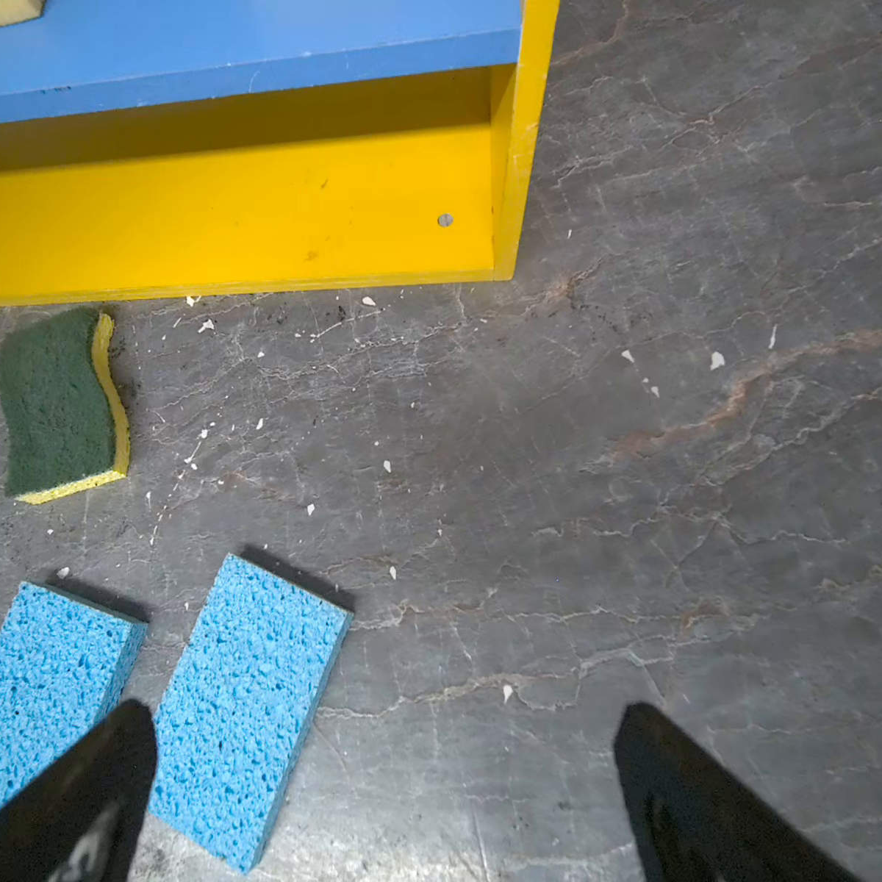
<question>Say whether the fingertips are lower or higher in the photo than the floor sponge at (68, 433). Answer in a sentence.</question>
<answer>The fingertips are lower in the photo.</answer>
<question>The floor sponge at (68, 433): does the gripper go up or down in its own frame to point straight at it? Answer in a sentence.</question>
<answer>Move the gripper down.</answer>
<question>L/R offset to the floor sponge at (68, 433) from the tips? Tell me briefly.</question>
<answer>Estimate: 198 mm left.</answer>
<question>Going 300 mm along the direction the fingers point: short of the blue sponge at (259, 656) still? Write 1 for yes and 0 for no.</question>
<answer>0</answer>
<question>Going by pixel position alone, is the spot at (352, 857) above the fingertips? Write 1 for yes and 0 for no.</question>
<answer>0.</answer>
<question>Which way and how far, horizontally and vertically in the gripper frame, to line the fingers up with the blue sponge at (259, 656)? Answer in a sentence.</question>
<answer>Move the gripper 71 mm left and 119 mm down.</answer>
